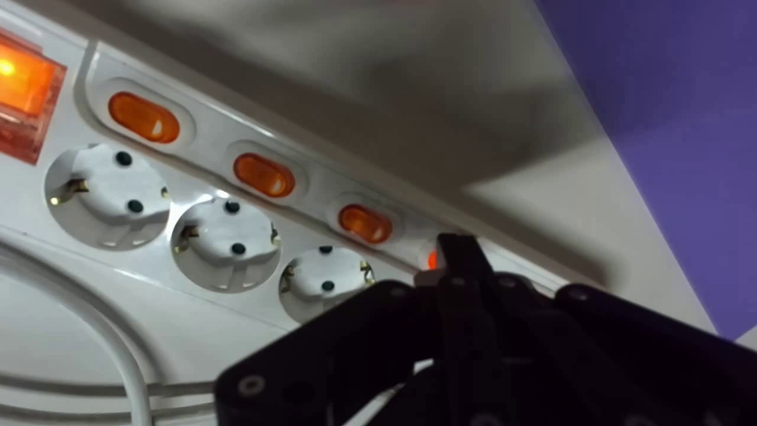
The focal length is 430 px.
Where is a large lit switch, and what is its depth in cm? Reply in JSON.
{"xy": [23, 76], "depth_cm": 13.3}
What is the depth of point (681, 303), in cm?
25.6
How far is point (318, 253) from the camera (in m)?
0.185
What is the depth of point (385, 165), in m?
0.198
